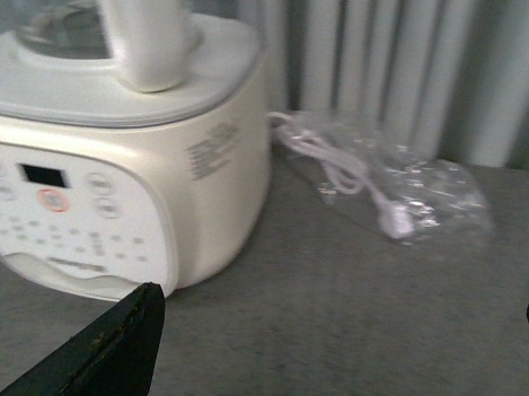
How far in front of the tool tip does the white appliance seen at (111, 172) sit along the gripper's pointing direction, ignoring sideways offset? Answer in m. Around 0.156 metres.
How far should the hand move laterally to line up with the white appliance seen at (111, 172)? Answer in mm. 119 millimetres to the left.
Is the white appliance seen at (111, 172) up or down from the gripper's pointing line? Down.
